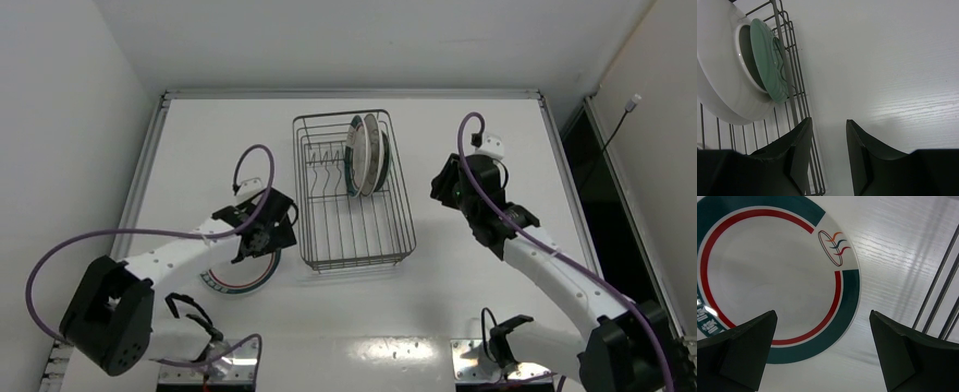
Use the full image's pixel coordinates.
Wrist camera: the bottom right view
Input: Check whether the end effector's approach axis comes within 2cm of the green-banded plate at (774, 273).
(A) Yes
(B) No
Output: B
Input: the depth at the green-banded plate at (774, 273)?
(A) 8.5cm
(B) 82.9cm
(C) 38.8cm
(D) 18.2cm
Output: D
